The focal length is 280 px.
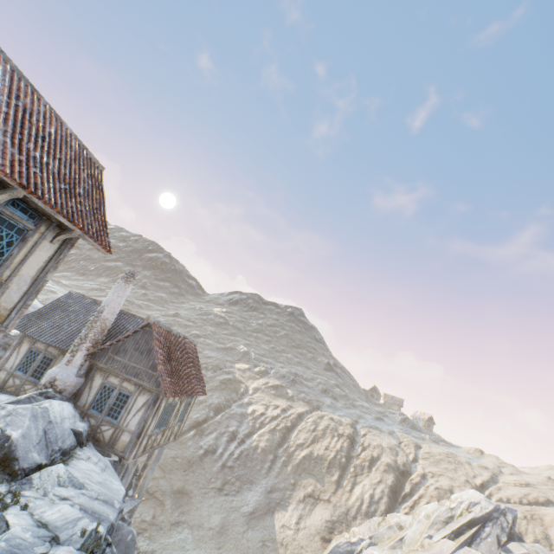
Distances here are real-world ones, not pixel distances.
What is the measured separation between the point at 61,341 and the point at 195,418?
29.7 meters

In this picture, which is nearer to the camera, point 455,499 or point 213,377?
point 455,499

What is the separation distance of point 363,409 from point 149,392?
70.5m

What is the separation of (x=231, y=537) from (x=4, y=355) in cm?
2449

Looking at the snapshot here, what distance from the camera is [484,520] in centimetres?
2288

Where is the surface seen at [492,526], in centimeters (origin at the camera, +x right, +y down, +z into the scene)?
(1731, 2002, 2220)

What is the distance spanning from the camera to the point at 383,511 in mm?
31141

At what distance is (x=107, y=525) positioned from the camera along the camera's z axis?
7645mm

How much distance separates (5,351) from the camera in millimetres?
16594

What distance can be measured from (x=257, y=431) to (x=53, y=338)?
1360 inches

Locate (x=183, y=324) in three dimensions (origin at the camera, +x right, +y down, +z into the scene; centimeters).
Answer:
(-2593, 1315, 7719)

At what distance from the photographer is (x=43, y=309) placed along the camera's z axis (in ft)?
54.4

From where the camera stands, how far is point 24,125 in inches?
270

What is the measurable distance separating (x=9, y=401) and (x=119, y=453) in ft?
16.0

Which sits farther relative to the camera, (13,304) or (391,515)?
(391,515)

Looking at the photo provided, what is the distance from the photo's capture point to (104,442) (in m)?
12.7

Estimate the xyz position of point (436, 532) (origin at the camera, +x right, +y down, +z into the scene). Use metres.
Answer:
(13.94, 22.32, 24.17)

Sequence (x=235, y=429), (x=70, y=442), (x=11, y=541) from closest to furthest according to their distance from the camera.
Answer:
1. (x=11, y=541)
2. (x=70, y=442)
3. (x=235, y=429)

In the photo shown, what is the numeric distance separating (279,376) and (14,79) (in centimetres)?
6623

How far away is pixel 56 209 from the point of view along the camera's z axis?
684 cm

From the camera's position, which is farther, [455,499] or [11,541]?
[455,499]

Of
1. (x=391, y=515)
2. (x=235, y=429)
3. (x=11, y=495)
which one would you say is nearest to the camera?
(x=11, y=495)

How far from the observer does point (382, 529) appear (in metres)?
27.7
